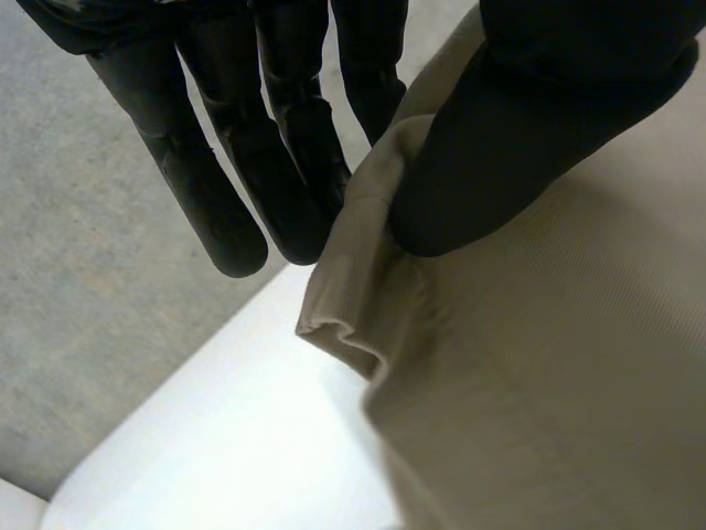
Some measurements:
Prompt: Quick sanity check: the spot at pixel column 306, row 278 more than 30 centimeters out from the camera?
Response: yes

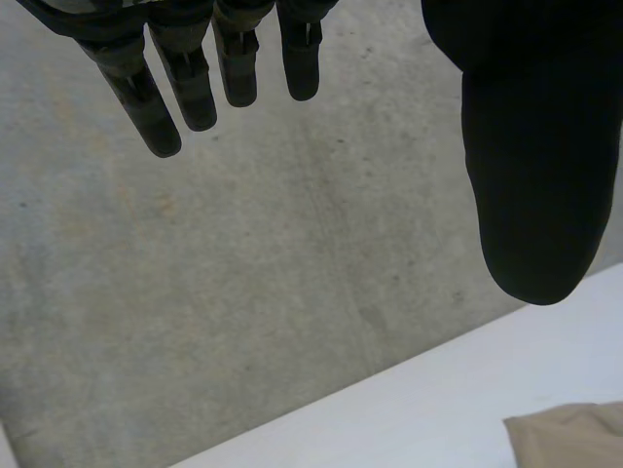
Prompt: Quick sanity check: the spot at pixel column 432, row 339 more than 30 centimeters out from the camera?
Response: yes

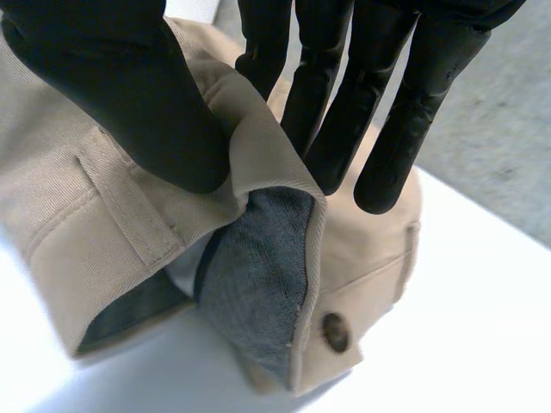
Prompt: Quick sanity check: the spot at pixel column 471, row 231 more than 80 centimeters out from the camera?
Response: no

